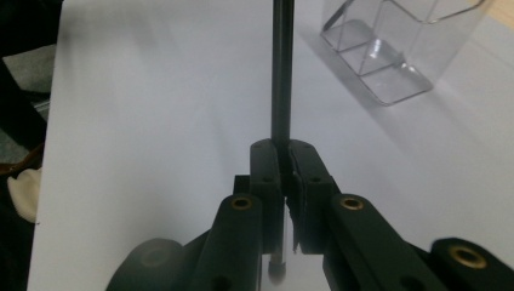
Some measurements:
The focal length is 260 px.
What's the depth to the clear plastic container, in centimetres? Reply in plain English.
In camera coordinates, the clear plastic container has a depth of 19.9 cm.
